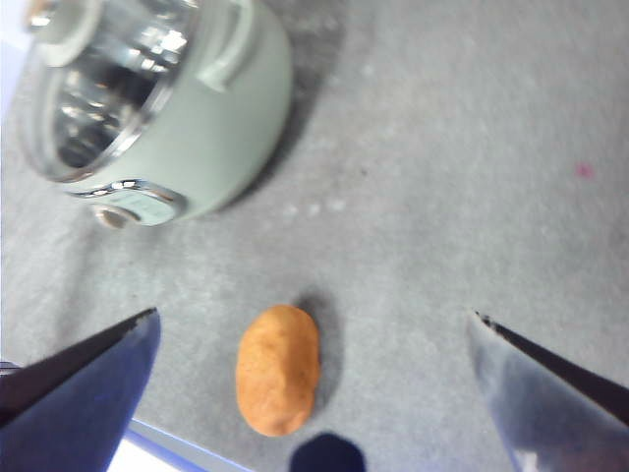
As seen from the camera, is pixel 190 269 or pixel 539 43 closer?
pixel 539 43

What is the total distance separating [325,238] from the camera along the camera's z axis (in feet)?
1.256

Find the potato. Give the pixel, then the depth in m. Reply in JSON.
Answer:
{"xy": [277, 369], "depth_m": 0.315}

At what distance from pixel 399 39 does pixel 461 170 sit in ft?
0.472

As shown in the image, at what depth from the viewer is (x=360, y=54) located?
0.414m

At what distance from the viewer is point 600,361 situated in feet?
0.848

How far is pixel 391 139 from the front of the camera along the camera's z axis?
373mm

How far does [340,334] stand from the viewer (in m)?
0.354

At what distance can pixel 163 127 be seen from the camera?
334 mm

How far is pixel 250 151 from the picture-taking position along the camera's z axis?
395 millimetres

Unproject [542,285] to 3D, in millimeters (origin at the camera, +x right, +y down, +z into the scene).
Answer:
(141, 33, 285)

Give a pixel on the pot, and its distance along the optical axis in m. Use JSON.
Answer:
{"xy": [162, 109], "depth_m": 0.327}

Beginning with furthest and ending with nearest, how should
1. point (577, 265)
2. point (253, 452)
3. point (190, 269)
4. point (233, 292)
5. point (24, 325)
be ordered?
point (24, 325)
point (190, 269)
point (233, 292)
point (253, 452)
point (577, 265)

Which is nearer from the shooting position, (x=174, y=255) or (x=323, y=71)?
(x=323, y=71)

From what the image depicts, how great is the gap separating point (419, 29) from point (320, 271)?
0.226m

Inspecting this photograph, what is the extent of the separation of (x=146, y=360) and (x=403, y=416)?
9.53 inches

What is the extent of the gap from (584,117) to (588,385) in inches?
10.32

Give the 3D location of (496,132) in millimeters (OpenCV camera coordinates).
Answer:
(128, -75, 326)

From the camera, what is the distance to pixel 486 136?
32.9 centimetres
